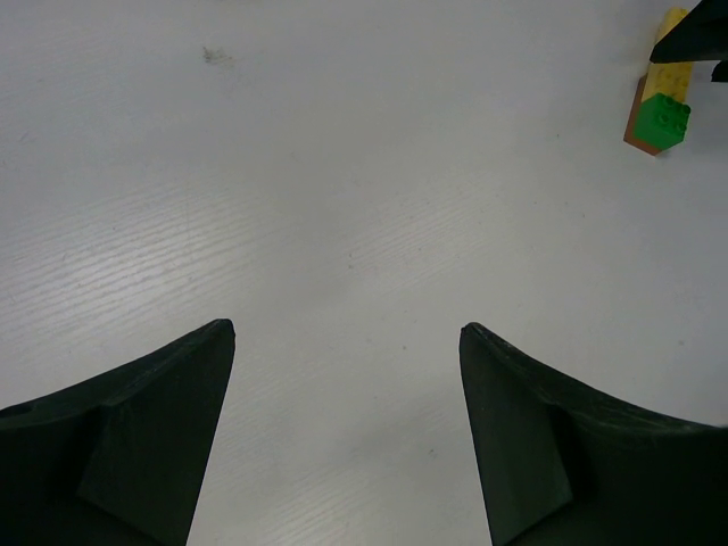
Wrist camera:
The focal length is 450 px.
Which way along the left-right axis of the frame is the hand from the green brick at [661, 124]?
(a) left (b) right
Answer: (a)
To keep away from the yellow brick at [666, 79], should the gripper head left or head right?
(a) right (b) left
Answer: (b)
